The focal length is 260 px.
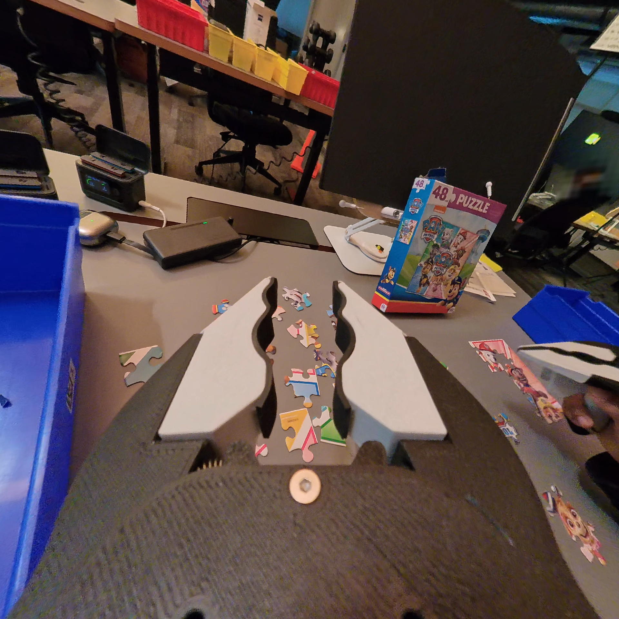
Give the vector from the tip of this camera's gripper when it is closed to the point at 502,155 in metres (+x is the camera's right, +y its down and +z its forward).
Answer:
(0.347, -0.261, 0.313)

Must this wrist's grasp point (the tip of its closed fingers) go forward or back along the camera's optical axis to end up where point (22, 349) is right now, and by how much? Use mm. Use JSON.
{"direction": "forward", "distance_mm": 83}

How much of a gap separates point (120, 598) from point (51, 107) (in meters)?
2.414

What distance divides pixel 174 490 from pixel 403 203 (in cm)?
47.6

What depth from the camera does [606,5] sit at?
12.018ft

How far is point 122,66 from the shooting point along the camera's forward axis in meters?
2.806

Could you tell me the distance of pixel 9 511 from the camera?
0.566 feet

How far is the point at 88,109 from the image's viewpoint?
206.6cm

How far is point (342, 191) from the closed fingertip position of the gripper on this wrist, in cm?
29.0

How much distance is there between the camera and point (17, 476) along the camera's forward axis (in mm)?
184

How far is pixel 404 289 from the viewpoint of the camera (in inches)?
17.31

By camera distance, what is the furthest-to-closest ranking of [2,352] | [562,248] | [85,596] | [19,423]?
[562,248], [2,352], [19,423], [85,596]

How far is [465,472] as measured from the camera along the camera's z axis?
5.6 cm

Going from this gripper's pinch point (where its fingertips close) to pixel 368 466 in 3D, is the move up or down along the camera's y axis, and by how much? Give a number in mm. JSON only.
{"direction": "down", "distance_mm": 47}

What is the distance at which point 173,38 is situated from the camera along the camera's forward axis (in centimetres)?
113.1

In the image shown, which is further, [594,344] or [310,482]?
[594,344]

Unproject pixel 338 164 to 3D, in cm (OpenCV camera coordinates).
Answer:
(4.2, -20.6, 37.0)

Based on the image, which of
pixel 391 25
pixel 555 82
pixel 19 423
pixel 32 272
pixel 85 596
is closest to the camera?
pixel 85 596

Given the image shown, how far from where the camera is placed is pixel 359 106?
348 mm

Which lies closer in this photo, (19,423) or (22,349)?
(19,423)

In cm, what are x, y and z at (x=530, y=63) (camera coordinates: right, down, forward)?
(34.3, -38.1, 40.3)

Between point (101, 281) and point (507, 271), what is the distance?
374.6 cm

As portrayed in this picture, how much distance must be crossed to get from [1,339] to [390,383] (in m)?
0.341

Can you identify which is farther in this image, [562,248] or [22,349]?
[562,248]

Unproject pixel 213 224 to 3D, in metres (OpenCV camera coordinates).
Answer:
(-0.153, -0.137, 0.417)

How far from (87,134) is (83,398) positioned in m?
2.368
